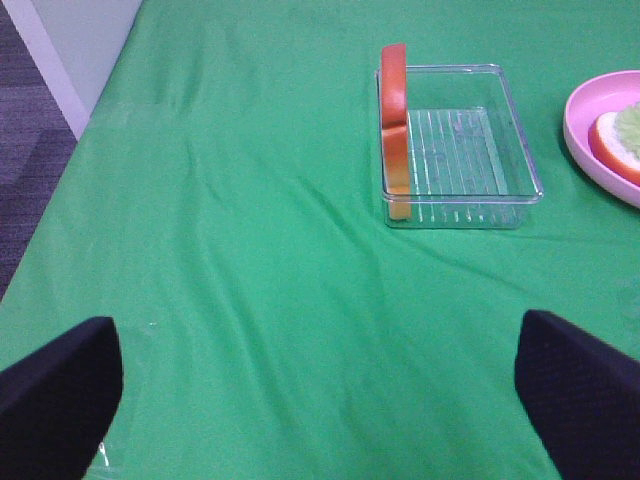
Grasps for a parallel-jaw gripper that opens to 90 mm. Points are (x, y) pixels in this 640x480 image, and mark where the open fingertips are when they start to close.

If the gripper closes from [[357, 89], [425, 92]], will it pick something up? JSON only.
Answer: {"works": true}

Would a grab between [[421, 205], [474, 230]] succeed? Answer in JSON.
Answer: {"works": false, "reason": "finger_hits_object"}

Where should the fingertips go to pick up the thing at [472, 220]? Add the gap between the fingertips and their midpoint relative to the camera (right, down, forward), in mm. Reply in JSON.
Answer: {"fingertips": [[492, 162], [537, 163]], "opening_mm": 42, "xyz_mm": [188, -52, 475]}

